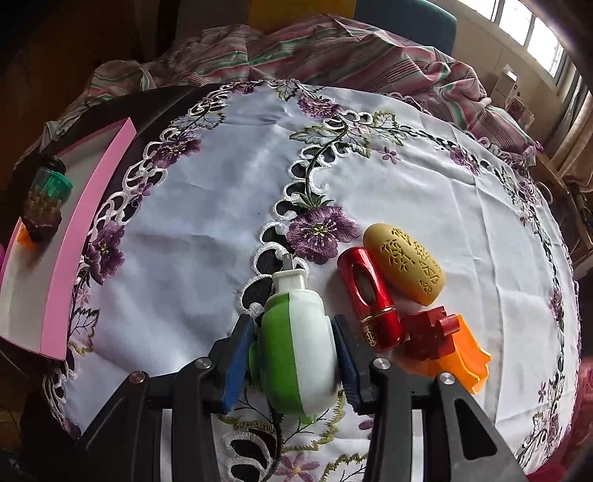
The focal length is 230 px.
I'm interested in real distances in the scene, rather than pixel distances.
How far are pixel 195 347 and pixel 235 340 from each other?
0.185 ft

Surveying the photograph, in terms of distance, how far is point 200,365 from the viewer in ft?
0.243

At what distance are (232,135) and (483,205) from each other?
1.079 ft

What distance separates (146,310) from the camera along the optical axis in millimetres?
136

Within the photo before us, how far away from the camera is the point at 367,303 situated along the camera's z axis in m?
0.134

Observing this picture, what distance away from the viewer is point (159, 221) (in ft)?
0.560

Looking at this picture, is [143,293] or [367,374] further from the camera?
[143,293]

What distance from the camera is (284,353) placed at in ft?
0.302

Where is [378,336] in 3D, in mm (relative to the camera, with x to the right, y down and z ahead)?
(53, 47, 126)

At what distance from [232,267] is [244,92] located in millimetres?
295

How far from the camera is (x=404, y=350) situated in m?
0.138

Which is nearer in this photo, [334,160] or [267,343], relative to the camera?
[267,343]

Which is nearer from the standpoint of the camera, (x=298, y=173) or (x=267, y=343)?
(x=267, y=343)

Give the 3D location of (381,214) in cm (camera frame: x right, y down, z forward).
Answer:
(8.2, -4.1, 19.3)

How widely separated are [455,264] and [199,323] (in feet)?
0.726

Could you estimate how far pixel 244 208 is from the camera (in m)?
0.183

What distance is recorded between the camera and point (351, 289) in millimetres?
143
